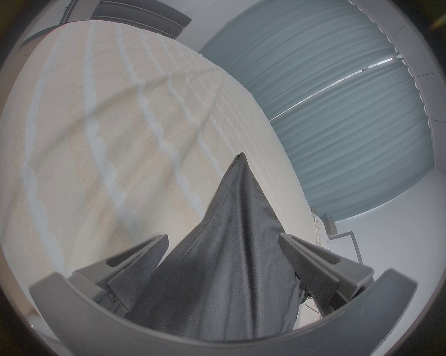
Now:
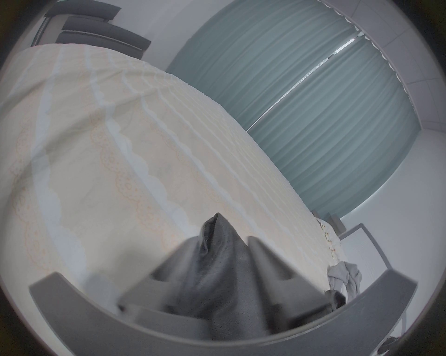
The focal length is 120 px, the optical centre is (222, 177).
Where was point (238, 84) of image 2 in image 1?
[270, 76]
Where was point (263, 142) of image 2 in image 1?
[281, 135]
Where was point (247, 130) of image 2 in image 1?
[270, 121]
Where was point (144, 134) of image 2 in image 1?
[223, 125]
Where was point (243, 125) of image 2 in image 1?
[267, 116]
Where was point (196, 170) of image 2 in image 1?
[242, 148]
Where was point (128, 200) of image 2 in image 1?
[226, 152]
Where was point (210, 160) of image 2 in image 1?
[247, 144]
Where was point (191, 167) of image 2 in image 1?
[240, 145]
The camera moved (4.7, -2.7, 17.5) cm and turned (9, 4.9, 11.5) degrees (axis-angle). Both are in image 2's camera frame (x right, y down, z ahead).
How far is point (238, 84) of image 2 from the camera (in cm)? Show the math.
Same point in image 1: (270, 76)
Lens distortion: too large to triangulate
Depth by eye ≈ 116.3 cm
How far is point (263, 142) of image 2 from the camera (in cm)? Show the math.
Same point in image 1: (281, 135)
Lens distortion: too large to triangulate
Depth by eye ≈ 128.6 cm
